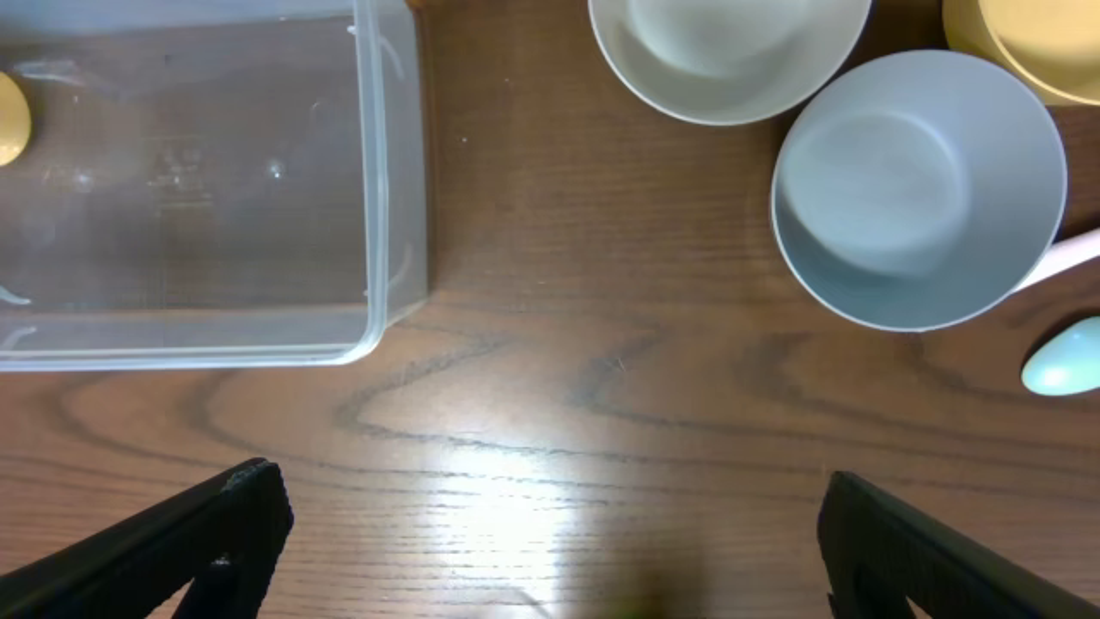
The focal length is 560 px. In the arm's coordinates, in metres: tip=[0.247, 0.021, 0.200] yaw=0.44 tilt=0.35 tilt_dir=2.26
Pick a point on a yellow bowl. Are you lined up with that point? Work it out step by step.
Yellow bowl: pixel (1037, 35)
Spot straight below the gripper: (581, 338)
Error right in the image ≈ 0.216 m
Error up in the image ≈ 0.152 m
Image right, in the arm's axes = (cos(yaw), sin(yaw)) = (cos(0.44), sin(0.44)) = (0.905, 0.426)
Image up, in the arm's axes = (-sin(yaw), cos(yaw)) = (-0.426, 0.905)
Move = error right * image right + error up * image up = 0.216 * (0.905, 0.426) + 0.152 * (-0.426, 0.905) = (0.131, 0.230) m
Goal = tip + move = (0.247, 0.021) + (0.131, 0.230) = (0.378, 0.251) m
Distance to move = sqrt(0.131^2 + 0.230^2) = 0.265 m
Lined up (within 0.02 m)? 0.265 >= 0.02, so no
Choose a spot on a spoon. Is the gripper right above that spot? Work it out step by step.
Spoon: pixel (1059, 372)
Spot straight below the gripper: (581, 338)
Error right in the image ≈ 0.238 m
Error up in the image ≈ -0.011 m
Image right, in the arm's axes = (cos(yaw), sin(yaw)) = (cos(0.44), sin(0.44)) = (0.905, 0.426)
Image up, in the arm's axes = (-sin(yaw), cos(yaw)) = (-0.426, 0.905)
Move = error right * image right + error up * image up = 0.238 * (0.905, 0.426) + (-0.011) * (-0.426, 0.905) = (0.220, 0.091) m
Goal = tip + move = (0.247, 0.021) + (0.220, 0.091) = (0.467, 0.112) m
Distance to move = sqrt(0.220^2 + 0.091^2) = 0.238 m
Lined up (within 0.02 m)? 0.238 >= 0.02, so no
